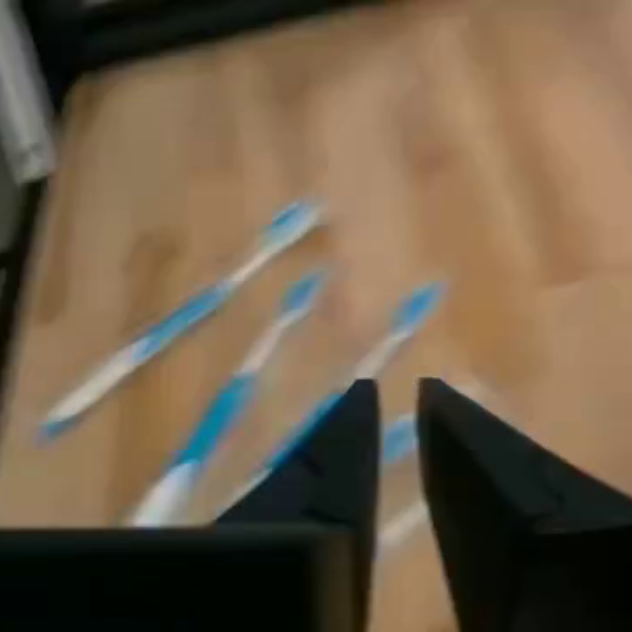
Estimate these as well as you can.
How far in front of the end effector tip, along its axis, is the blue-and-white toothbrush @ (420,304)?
18 centimeters.
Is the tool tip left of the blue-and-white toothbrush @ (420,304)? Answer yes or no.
Yes
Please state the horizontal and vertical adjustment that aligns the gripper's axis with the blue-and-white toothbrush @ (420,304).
Right: 2 centimeters, down: 4 centimeters.
